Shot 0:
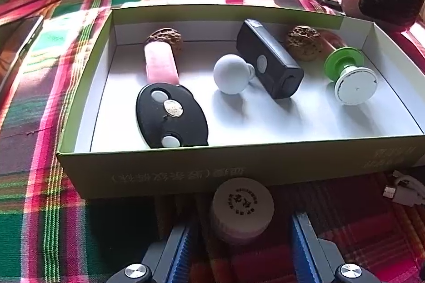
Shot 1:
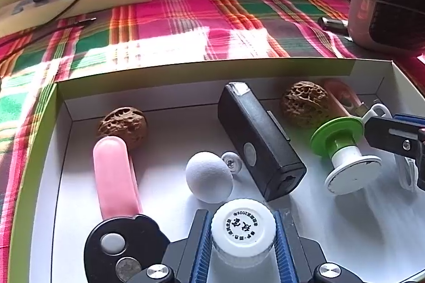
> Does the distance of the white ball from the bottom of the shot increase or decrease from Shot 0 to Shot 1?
decrease
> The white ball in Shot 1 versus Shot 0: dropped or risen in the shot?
dropped
